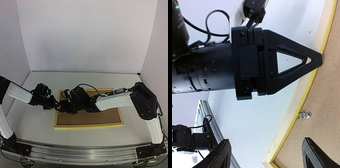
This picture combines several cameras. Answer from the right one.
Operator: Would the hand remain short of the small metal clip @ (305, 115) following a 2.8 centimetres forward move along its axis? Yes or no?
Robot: yes
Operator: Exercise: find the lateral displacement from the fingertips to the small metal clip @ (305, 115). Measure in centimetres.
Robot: 5.6 centimetres right
